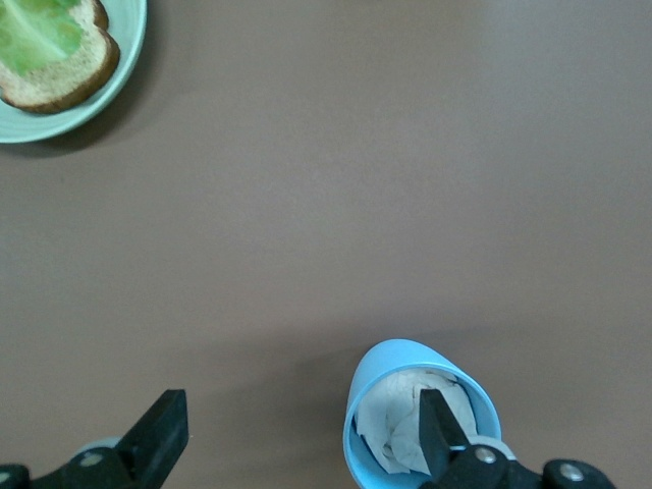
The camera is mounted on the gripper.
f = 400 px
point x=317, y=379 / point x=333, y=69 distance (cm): 23.5
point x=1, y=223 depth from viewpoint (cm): 30.6
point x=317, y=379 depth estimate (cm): 29.9
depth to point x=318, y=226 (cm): 29.8
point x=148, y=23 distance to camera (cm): 30.2
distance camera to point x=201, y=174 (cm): 30.1
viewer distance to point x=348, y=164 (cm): 29.7
